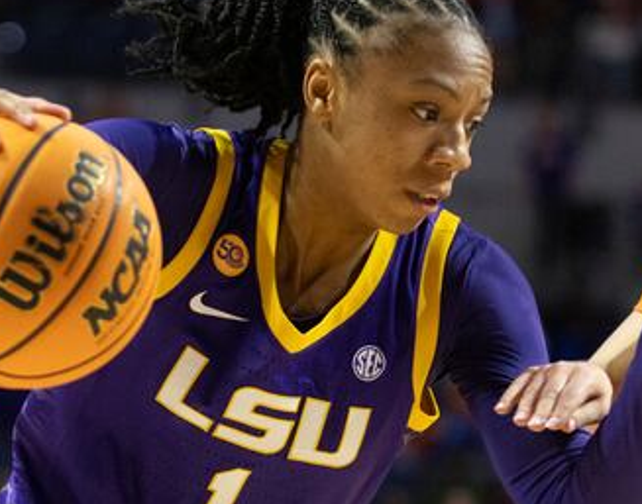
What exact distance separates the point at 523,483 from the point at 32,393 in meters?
0.88

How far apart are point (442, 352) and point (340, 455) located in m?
0.27

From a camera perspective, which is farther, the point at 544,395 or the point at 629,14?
the point at 629,14

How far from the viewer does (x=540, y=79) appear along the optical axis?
13509mm

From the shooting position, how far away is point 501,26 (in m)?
13.7

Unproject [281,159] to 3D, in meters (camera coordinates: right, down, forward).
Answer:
(-0.07, -0.17, 3.47)

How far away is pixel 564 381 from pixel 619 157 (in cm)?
1048

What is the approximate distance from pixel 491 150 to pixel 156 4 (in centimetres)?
1007

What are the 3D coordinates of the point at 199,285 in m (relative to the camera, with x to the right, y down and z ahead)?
(-0.21, 0.06, 3.30)

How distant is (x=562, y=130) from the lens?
1324 centimetres

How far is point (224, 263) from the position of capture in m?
3.32

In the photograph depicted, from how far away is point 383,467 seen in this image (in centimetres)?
344

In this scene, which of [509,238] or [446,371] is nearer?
[446,371]

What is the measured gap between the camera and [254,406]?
3.26 metres

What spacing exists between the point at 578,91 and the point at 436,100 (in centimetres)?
1047

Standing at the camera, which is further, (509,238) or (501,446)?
(509,238)

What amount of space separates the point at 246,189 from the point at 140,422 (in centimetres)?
46

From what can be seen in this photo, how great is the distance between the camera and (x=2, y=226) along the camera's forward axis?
112 inches

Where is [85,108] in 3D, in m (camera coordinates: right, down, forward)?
(-1.64, -1.00, 13.31)

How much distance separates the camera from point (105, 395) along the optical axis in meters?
3.29

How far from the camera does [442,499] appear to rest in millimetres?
11195
